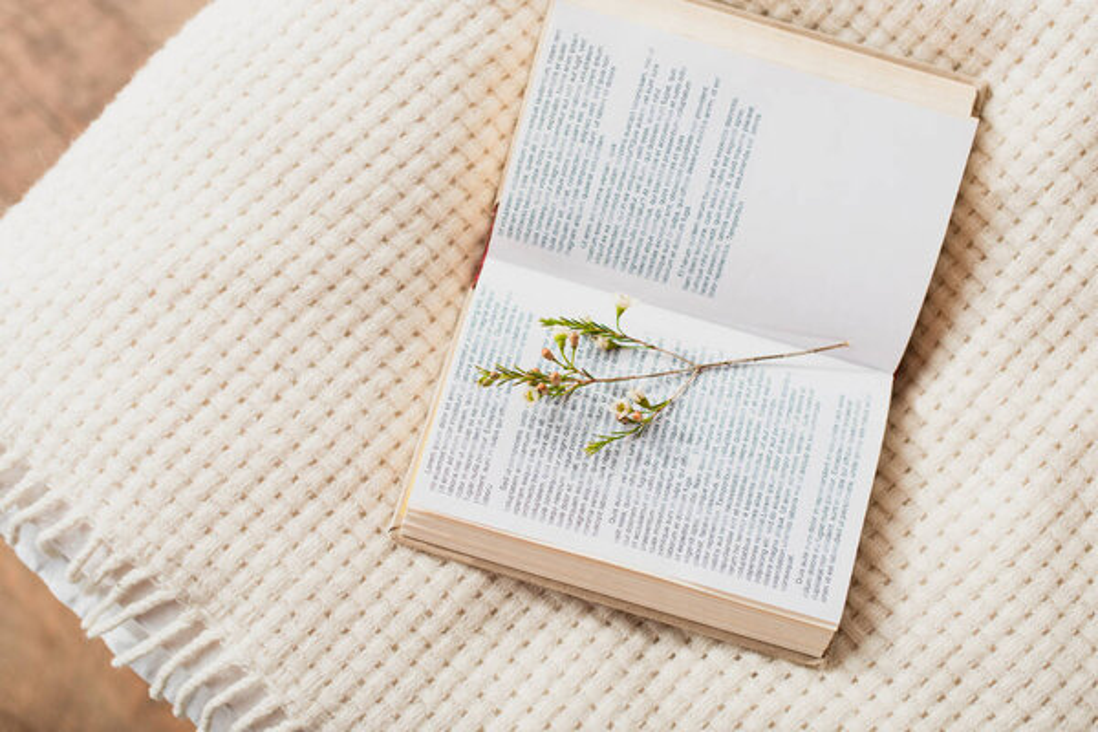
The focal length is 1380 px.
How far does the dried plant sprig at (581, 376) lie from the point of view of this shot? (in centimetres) 58.6 centimeters
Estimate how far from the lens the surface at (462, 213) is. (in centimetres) 59.9 centimeters
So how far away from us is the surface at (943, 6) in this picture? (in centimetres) 59.8 centimeters
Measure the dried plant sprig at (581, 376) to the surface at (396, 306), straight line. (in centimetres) 8.5 centimeters
